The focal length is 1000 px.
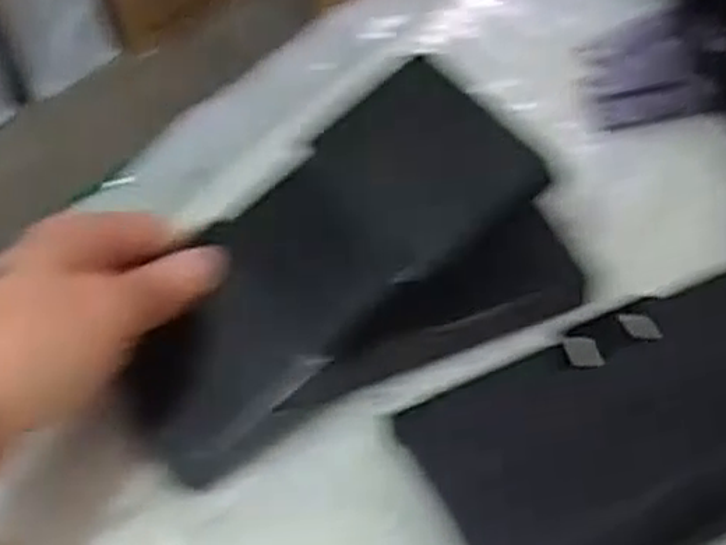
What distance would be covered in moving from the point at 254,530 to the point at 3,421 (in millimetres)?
97

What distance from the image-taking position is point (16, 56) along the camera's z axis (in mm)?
1613

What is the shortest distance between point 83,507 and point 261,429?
7.0 cm

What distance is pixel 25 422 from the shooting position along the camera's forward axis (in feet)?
0.949

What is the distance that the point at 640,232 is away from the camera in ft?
1.310

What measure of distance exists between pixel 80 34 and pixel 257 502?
145.0 cm

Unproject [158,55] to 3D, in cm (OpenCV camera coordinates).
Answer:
(-35.1, -37.3, 171.9)

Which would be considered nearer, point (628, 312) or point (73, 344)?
point (73, 344)

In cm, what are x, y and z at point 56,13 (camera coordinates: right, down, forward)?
(-49.1, -41.6, 161.2)

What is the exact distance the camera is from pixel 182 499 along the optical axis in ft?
1.146

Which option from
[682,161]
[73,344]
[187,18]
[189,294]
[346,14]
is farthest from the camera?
[187,18]

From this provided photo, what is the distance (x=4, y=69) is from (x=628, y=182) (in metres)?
1.390

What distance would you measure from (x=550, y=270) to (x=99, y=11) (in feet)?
4.707

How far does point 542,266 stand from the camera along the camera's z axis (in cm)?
37.0

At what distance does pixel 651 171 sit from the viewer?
0.420 meters

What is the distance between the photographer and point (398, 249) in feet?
1.123

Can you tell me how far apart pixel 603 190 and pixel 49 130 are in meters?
1.432

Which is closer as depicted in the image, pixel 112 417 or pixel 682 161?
pixel 112 417

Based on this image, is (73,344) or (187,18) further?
(187,18)

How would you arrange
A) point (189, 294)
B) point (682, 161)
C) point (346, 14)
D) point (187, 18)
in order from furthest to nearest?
point (187, 18) → point (346, 14) → point (682, 161) → point (189, 294)

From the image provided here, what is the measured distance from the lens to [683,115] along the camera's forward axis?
1.421 feet

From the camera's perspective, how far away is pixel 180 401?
0.356m

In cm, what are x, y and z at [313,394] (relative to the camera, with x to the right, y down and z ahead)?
(-1.7, 4.2, 34.4)
